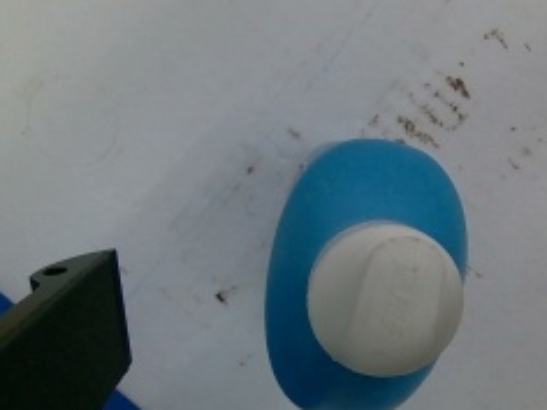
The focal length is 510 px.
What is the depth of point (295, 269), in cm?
12.0
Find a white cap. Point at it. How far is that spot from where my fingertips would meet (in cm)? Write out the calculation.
Where the fingertips would meet: pixel (364, 266), depth ≈ 11.2 cm
White cap: pixel (385, 283), depth ≈ 9.6 cm
Ahead = object depth − fingertip depth = 9.6 − 11.2 = -1.6 cm
Right of the fingertips ≈ 0.3 cm
Down from the fingertips ≈ 0.3 cm
Total distance = √(ahead² + right² + down²) = √((-1.6)² + 0.3² + 0.3²) = 1.7 cm
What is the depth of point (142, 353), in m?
0.30
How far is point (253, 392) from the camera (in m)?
0.31
